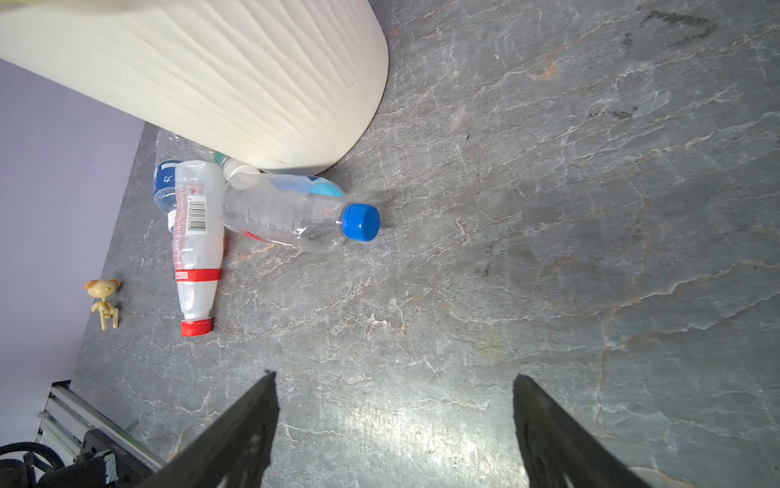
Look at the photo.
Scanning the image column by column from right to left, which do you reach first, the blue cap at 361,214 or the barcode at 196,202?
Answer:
the blue cap
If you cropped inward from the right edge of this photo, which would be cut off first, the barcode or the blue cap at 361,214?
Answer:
the blue cap
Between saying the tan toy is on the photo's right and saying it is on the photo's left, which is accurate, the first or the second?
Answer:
the second
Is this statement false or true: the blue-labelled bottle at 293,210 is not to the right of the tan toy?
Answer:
false
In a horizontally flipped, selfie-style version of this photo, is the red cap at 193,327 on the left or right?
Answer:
right
